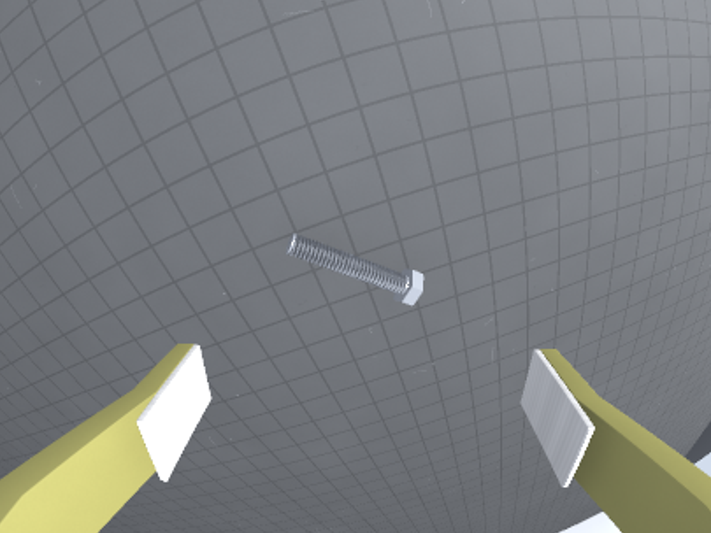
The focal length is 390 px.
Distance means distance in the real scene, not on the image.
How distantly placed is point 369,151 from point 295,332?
0.078 meters

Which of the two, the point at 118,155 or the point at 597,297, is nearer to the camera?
the point at 118,155

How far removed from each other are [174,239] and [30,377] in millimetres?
127

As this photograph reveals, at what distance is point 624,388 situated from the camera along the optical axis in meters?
0.226

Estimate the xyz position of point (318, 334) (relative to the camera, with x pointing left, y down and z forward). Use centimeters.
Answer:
(1.5, 2.8, 15.8)

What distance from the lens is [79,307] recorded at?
0.437 feet

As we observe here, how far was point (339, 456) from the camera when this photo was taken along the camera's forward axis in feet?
0.687

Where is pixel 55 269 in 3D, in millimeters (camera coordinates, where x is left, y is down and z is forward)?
(120, -3, 123)

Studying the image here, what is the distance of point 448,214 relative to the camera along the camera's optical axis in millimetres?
138

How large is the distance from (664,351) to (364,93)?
0.267 metres

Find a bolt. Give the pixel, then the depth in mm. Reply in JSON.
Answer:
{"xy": [359, 269], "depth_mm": 134}

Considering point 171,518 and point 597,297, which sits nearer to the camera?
point 597,297

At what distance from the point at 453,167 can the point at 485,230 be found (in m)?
0.030

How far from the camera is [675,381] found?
24.2 cm

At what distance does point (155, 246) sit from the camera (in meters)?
0.127

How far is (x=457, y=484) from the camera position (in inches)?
10.07

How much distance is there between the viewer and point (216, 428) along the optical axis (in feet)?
0.597
